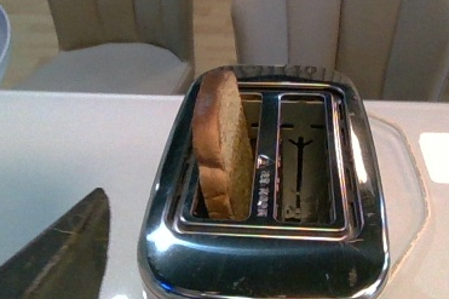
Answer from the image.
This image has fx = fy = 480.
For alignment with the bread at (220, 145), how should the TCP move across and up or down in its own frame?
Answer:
The in-plane displacement from the gripper axis to the bread at (220, 145) amounts to 2.6 centimetres to the left and 11.9 centimetres down.
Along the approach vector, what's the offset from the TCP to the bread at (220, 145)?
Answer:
19.0 centimetres along the approach axis.
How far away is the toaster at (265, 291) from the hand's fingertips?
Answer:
Looks like 18.0 centimetres.
